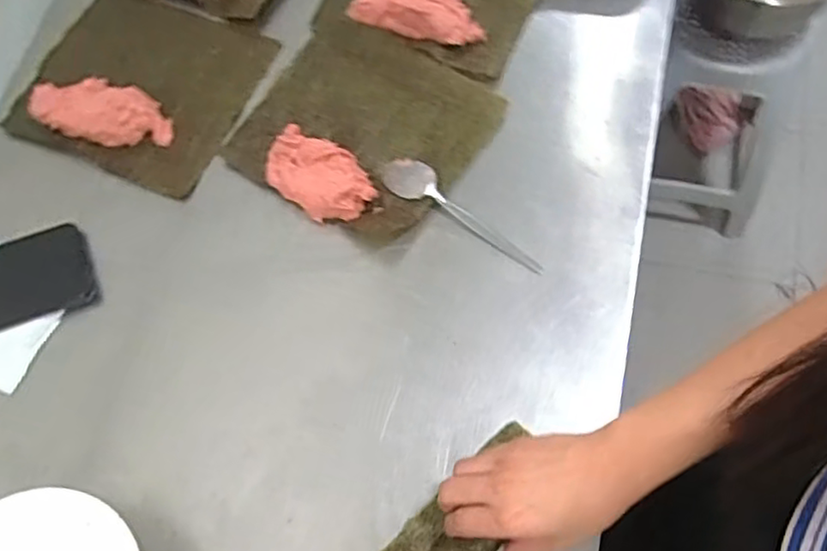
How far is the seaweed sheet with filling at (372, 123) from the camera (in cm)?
59.2
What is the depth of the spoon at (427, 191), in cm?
56.9
